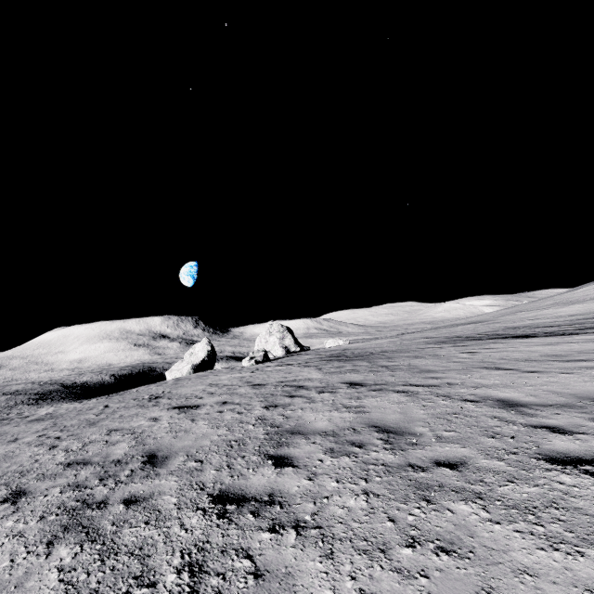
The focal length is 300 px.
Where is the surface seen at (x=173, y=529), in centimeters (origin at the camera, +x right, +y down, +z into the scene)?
(-134, 252, 321)

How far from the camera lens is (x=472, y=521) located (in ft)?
9.20

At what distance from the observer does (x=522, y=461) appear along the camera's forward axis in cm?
367

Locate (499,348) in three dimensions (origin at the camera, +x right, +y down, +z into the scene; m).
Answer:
(8.36, 2.12, 12.25)

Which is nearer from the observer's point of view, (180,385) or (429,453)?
(429,453)

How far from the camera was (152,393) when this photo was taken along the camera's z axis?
14859mm

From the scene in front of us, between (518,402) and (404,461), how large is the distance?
10.9 feet

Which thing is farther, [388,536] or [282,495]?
[282,495]

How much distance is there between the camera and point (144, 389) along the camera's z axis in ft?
57.9

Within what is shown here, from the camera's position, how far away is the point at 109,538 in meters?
3.18

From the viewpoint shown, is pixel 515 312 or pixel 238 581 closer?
pixel 238 581

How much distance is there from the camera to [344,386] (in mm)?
8992

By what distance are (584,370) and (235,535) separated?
888 centimetres

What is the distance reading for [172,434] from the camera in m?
6.55

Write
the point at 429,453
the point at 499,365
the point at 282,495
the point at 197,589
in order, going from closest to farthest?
the point at 197,589, the point at 282,495, the point at 429,453, the point at 499,365

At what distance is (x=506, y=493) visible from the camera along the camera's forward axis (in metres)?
3.13

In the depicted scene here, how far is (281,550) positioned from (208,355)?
42123 millimetres

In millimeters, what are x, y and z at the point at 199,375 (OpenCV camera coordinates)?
(-7567, 6061, 22953)

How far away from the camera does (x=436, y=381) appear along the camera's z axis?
26.3ft

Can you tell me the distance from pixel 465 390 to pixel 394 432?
2956 millimetres

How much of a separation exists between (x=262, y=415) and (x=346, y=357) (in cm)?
1071

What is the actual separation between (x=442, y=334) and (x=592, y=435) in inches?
852

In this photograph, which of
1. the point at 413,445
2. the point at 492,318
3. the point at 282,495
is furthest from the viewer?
the point at 492,318
